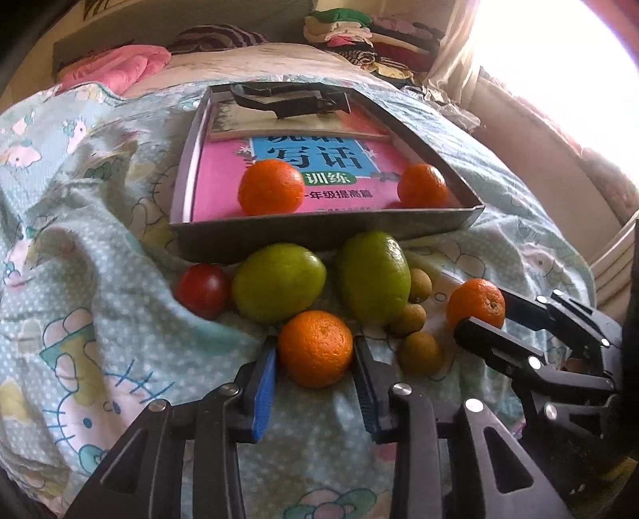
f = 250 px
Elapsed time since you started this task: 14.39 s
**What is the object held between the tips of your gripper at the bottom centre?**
It is an orange citrus fruit.

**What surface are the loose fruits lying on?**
A bed with a patterned cover

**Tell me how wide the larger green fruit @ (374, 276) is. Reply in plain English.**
The real width of the larger green fruit @ (374, 276) is roughly 43 mm.

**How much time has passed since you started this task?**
14.39 s have passed since you started this task.

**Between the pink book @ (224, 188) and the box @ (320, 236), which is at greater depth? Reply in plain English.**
Out of the pink book @ (224, 188) and the box @ (320, 236), the one further from the camera is the pink book.

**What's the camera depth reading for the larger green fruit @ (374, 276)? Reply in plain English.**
The camera is separated from the larger green fruit @ (374, 276) by 126 mm.

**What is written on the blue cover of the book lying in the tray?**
The book's cover is mostly pink rather than blue, with Chinese characters on a blue panel.

